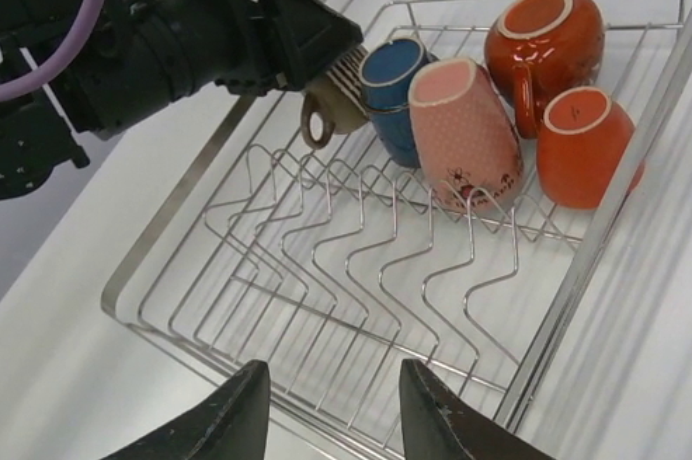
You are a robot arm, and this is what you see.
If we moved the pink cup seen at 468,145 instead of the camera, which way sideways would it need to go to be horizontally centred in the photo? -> Left.
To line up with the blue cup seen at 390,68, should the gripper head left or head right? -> Right.
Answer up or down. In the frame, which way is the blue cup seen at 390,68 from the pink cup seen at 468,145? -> Up.
